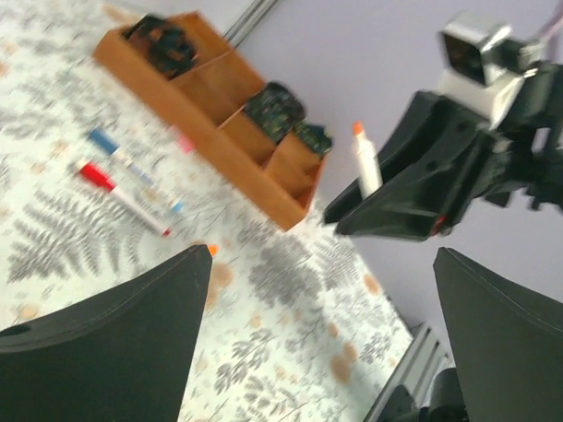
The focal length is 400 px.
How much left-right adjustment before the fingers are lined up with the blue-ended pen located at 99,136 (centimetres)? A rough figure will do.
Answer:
25 to the left
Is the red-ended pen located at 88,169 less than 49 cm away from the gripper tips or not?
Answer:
Yes
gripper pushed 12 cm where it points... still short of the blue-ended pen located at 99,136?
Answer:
Yes
